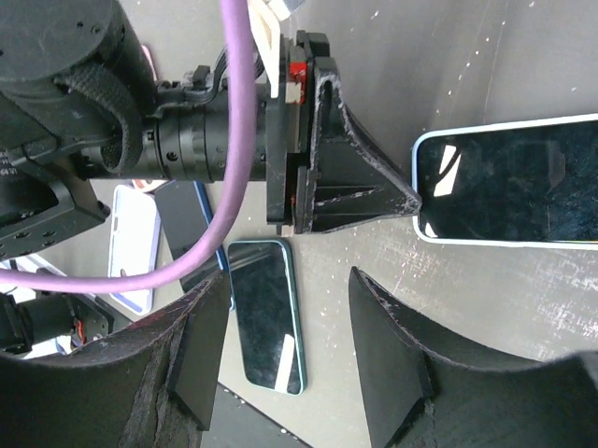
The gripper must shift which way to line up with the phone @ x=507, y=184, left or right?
Right
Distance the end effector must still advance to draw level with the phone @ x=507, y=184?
84 millimeters
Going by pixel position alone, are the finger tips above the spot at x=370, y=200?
No
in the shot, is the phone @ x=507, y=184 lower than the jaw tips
No
